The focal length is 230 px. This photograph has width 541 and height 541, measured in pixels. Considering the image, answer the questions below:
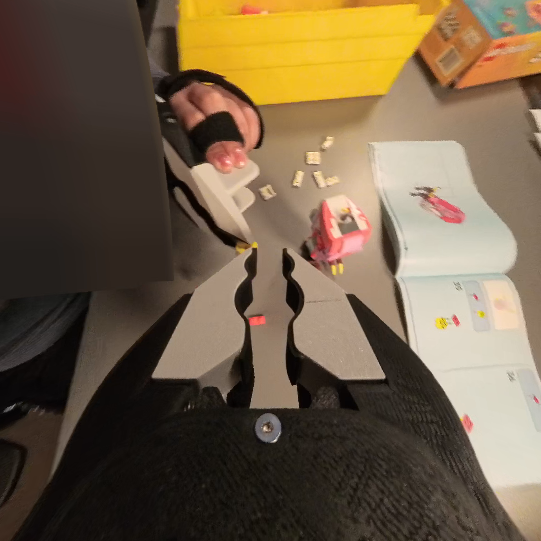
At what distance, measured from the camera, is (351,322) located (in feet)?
0.268

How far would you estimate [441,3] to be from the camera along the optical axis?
238mm

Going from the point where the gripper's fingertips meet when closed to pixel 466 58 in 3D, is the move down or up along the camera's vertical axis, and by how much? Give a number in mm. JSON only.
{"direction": "up", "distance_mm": 271}

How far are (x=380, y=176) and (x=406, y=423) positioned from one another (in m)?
0.308

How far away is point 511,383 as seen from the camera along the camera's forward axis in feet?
0.744

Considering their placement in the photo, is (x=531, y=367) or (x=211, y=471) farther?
(x=531, y=367)

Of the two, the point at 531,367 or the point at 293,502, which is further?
the point at 531,367

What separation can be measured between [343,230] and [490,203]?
0.255 meters

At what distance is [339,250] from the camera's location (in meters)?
0.186

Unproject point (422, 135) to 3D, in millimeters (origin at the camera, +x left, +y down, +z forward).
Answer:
(-213, -189, 317)

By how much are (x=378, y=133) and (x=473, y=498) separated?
14.87 inches

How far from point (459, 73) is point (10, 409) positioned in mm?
792

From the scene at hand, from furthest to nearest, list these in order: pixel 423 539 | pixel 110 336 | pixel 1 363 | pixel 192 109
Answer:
pixel 1 363 → pixel 110 336 → pixel 192 109 → pixel 423 539

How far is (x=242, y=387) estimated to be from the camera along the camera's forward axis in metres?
0.221

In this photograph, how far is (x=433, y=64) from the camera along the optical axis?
1.102 ft

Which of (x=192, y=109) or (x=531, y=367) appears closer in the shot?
(x=192, y=109)

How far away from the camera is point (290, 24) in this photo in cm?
23.5

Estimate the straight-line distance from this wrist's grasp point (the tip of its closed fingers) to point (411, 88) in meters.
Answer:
0.386

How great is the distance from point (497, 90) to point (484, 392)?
432 mm

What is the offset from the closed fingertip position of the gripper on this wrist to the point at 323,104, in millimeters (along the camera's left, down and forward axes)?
(-78, -227, 176)

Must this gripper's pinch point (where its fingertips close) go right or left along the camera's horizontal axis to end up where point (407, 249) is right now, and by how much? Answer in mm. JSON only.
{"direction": "right", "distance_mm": 149}

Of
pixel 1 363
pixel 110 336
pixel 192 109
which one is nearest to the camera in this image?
pixel 192 109

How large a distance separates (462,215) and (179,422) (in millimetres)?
341

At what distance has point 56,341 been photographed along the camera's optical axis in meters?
0.298

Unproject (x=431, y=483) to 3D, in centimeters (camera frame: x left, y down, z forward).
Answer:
(-3.0, 4.0, 4.2)

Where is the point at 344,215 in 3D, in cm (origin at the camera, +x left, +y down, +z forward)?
(-5.8, -4.3, 17.8)

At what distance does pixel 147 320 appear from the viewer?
0.237m
